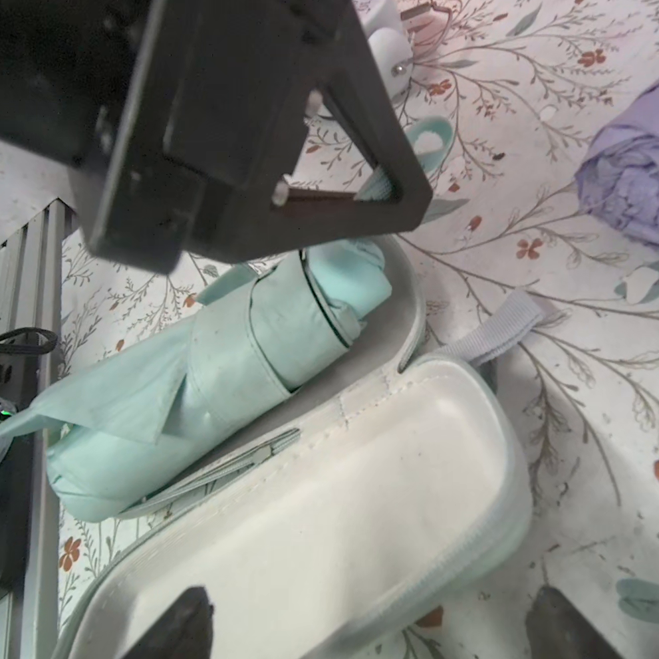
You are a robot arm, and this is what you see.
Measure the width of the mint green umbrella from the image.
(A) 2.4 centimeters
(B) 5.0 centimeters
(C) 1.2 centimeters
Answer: B
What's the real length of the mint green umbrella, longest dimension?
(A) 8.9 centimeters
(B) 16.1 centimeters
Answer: B
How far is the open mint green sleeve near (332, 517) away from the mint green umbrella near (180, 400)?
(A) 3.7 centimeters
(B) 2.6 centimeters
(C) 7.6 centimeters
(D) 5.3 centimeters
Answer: C
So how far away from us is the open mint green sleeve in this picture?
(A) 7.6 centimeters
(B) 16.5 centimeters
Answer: B
